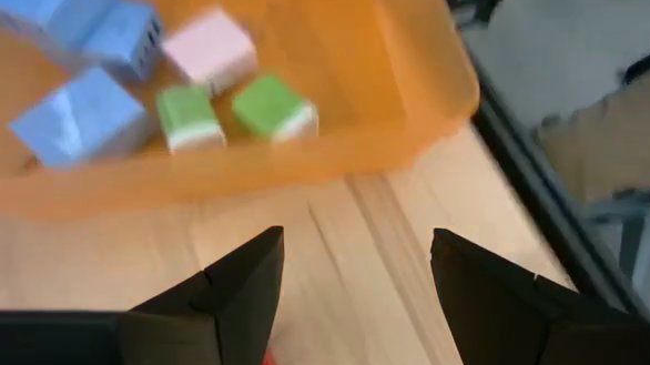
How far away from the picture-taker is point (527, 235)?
0.212m

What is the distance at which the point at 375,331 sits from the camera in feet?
0.614

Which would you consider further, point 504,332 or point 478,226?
point 478,226

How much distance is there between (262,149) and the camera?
15.6 cm

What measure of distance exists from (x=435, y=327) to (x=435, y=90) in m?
0.128

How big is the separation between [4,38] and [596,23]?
1602mm

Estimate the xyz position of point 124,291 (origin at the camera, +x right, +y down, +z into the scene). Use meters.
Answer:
(-0.105, 0.057, 0.186)

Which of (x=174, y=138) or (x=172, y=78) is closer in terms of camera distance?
(x=174, y=138)

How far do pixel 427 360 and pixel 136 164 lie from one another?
0.548ft

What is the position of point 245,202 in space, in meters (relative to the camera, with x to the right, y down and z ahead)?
(-0.046, 0.012, 0.207)

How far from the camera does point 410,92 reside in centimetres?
23.7

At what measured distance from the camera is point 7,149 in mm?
210

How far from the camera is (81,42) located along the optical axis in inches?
7.95

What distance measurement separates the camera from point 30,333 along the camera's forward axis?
0.035 meters

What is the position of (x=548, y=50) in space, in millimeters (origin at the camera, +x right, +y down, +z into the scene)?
(733, -433, 1169)

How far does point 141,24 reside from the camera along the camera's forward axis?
0.213 m

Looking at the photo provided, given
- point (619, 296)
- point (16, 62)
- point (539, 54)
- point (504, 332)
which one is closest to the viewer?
point (504, 332)

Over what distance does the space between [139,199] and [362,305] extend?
131 millimetres

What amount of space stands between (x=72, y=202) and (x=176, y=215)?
0.050 metres

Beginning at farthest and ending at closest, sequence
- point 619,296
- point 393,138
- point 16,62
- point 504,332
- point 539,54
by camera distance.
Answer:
point 539,54 → point 16,62 → point 619,296 → point 393,138 → point 504,332

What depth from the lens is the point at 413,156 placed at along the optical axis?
211 mm

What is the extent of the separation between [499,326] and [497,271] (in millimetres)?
11

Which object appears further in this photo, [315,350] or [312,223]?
[312,223]
